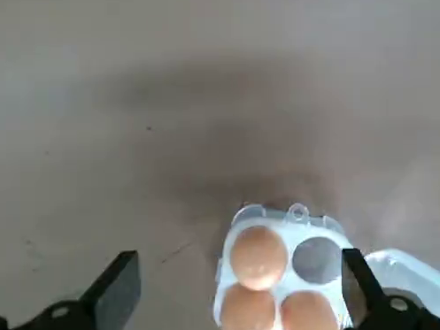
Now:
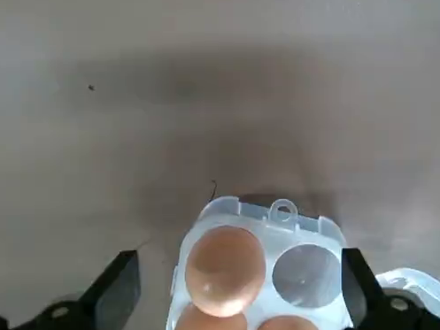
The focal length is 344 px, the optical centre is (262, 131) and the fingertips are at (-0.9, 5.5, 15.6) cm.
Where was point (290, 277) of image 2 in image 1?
[305, 261]
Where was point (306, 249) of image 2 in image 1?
[316, 240]
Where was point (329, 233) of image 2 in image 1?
[332, 227]
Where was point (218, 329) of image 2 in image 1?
[254, 304]
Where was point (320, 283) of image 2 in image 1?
[327, 264]
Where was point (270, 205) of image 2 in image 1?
[288, 210]
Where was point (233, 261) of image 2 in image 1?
[263, 251]
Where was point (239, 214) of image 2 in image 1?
[265, 217]
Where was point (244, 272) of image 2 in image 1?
[271, 258]
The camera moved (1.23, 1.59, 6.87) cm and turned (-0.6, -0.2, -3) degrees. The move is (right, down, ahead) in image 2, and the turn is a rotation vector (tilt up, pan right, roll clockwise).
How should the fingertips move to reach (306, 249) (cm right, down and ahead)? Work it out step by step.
Match in image 1: (316, 240)
Lens distortion: small
Corrected for the turn = (316, 240) rotated by (0.6, 0.2, 3) degrees = (311, 239)
Shift in y = 239 − 249 = -10 px
Pixels from centre = 239 − 131 = 108 px
Depth = (focal length × move down − pixels from centre × move ahead) / shift = (344 × 1.59 − 108 × 6.87) / (-10) = (546.96 − 741.96) / (-10) = -195 / (-10) = 19.5 cm
Right of the camera = (x − centre x) × depth / focal length = (306 − 262) × 19.5 / 344 = 2.5 cm
Down from the camera = (y − centre y) × depth / focal length = (249 − 131) × 19.5 / 344 = 6.7 cm
From the fingertips = (right, down, depth) − fingertips = (2.5, 6.7, 19.5) − (-0.9, 5.5, 15.6) = (3.4, 1.2, 3.9) cm
If I closed now, would that point be between the fingertips? no
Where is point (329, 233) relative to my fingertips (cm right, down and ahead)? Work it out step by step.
Match in image 1: (332, 227)
Lens distortion: small
Corrected for the turn = (332, 227) rotated by (0.6, 0.2, 3) degrees = (328, 227)
Shift in y = 227 − 233 = -6 px, too small to triangulate
Depth by eye ≈ 19.6 cm
Right of the camera = (x − centre x) × depth / focal length = (329 − 262) × 19.6 / 344 = 3.8 cm
Down from the camera = (y − centre y) × depth / focal length = (233 − 131) × 19.6 / 344 = 5.8 cm
From the fingertips = (right, down, depth) − fingertips = (3.8, 5.8, 19.6) − (-0.9, 5.5, 15.6) = (4.7, 0.3, 4.0) cm
If I closed now, would that point be between the fingertips? no
